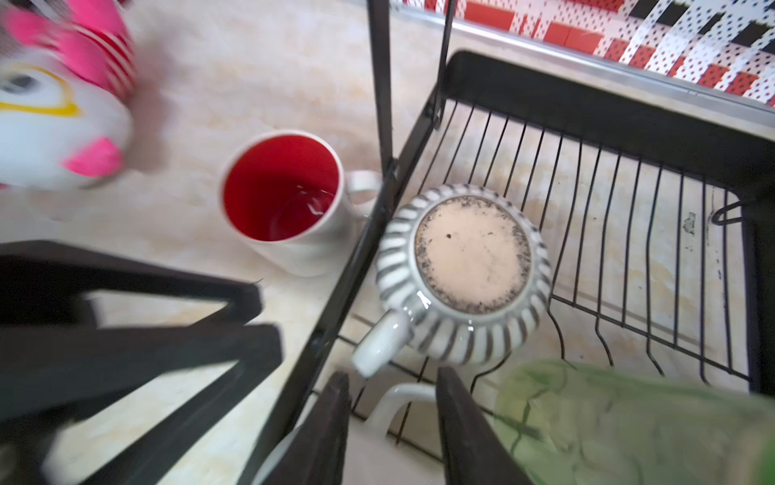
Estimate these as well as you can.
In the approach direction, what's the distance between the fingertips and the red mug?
156 millimeters
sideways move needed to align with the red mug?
88 millimeters left
